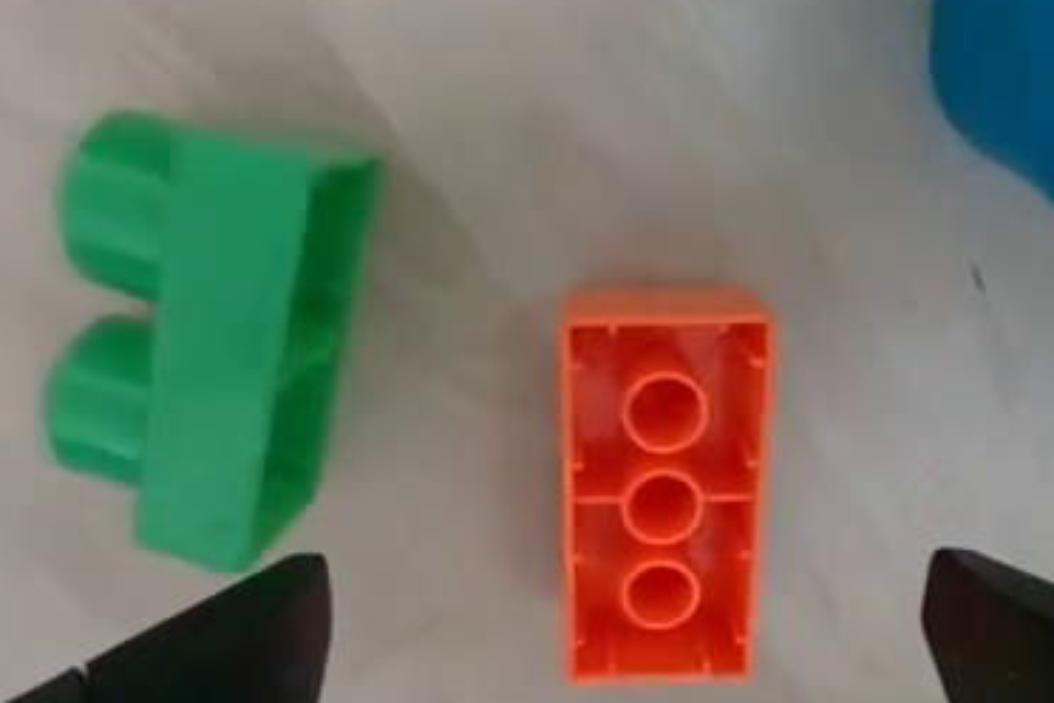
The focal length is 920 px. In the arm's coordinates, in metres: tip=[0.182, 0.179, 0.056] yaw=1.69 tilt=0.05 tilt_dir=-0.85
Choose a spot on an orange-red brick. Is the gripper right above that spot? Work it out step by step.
Orange-red brick: at (661, 491)
Spot straight below the gripper: (612, 441)
Offset right in the image ≈ 0.008 m
Offset up in the image ≈ -0.010 m
Image right, in the arm's axes = (cos(yaw), sin(yaw)) = (cos(1.69), sin(1.69)) = (-0.119, 0.993)
Image up, in the arm's axes = (-sin(yaw), cos(yaw)) = (-0.993, -0.119)
Move = offset right × image right + offset up × image up = 0.008 × (-0.119, 0.993) + (-0.010) × (-0.993, -0.119) = (0.009, 0.009) m
Target = tip + move = (0.182, 0.179) + (0.009, 0.009) = (0.191, 0.188) m
Length of the move = √(0.009² + 0.009²) = 0.013 m
Lined up (within 0.02 m)? 0.013 < 0.02, so yes
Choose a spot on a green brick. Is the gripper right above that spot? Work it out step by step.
Green brick: at (208, 341)
Spot straight below the gripper: (612, 441)
Offset right in the image ≈ -0.059 m
Offset up in the image ≈ 0.020 m
Image right, in the arm's axes = (cos(yaw), sin(yaw)) = (cos(1.69), sin(1.69)) = (-0.119, 0.993)
Image up, in the arm's axes = (-sin(yaw), cos(yaw)) = (-0.993, -0.119)
Move = offset right × image right + offset up × image up = -0.059 × (-0.119, 0.993) + 0.020 × (-0.993, -0.119) = (-0.013, -0.061) m
Target = tip + move = (0.182, 0.179) + (-0.013, -0.061) = (0.169, 0.118) m
Length of the move = √((-0.013)² + (-0.061)²) = 0.062 m
Lined up (within 0.02 m)? 0.062 ≥ 0.02, so no
